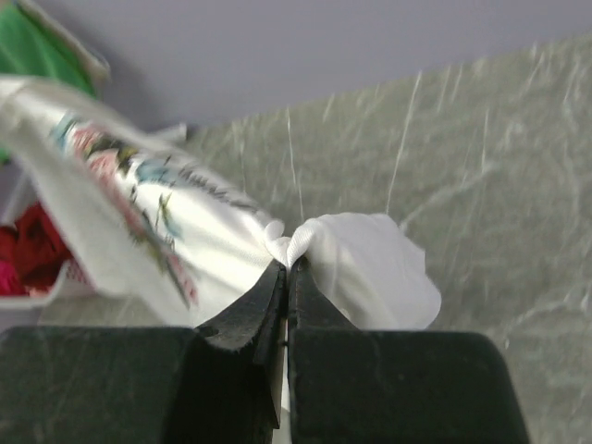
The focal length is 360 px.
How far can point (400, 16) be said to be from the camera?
51.4 centimetres

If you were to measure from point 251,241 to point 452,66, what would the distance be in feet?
1.814

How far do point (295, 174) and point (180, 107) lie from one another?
0.298 m

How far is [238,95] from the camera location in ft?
2.245

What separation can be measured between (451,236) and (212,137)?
503mm

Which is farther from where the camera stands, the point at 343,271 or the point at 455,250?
the point at 455,250

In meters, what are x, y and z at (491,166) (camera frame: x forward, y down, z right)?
(0.486, -0.071, 0.253)

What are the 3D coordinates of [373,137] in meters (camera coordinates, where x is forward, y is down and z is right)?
(0.582, -0.132, 0.112)

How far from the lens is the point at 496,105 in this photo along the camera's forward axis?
0.518 m

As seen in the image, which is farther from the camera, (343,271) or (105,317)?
(105,317)

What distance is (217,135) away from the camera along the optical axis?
73.9 centimetres

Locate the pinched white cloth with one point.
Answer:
(370, 264)

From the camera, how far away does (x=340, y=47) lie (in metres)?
0.569

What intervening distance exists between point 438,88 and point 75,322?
77.9 centimetres

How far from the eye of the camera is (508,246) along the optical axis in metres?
0.440

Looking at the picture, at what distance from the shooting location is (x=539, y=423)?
1.194 feet

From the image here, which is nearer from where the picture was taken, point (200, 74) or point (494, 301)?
point (494, 301)

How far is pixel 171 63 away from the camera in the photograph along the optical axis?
24.56 inches
